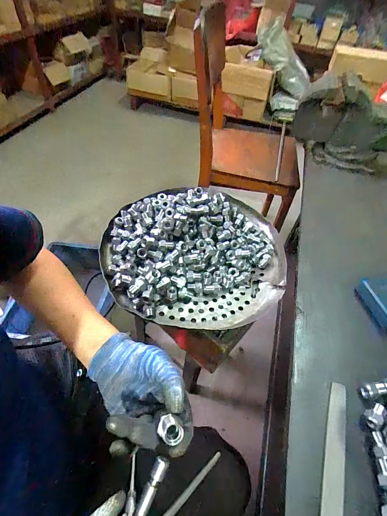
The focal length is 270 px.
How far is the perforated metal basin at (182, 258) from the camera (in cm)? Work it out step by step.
Edges: (99, 258), (286, 258)
Actual size ~ 39.1 cm
Apparent size = 286 - 99 = 187 px
Distance = focal length * actual size / apparent size = 270 * 39.1 / 187 = 56.5 cm
